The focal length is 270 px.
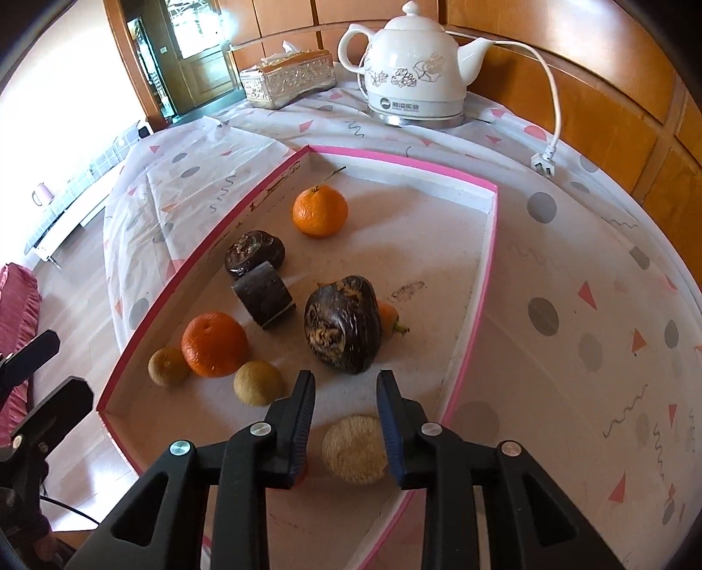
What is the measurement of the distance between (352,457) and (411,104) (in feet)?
1.25

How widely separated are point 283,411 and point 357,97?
19.90 inches

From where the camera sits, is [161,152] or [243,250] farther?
[161,152]

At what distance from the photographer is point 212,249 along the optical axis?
0.612 feet

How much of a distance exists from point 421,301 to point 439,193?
11.1cm

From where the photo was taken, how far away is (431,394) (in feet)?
0.45

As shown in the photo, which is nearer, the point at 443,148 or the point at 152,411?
the point at 152,411

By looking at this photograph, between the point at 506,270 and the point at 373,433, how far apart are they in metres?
0.15

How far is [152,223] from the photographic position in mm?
258

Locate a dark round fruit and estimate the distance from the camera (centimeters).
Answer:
(255, 253), 16.8 centimeters

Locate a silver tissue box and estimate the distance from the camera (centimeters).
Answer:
[288,81], 37.9 centimeters

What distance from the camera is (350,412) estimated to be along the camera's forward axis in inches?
5.40

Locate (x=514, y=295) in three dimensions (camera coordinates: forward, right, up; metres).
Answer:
(0.163, 0.119, 0.007)

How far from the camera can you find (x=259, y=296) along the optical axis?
142 millimetres

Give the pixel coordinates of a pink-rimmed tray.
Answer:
(490,246)

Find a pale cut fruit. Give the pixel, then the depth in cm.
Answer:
[354,448], 10.6 cm

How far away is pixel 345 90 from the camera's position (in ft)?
1.33

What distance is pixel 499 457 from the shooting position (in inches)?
2.39

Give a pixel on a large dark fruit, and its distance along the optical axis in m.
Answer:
(343,323), 0.123 m

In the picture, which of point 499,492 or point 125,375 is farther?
point 125,375

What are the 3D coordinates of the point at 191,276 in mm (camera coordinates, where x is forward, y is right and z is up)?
(176, -113, 22)

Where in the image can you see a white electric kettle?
(413,66)

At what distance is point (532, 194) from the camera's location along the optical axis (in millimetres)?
193
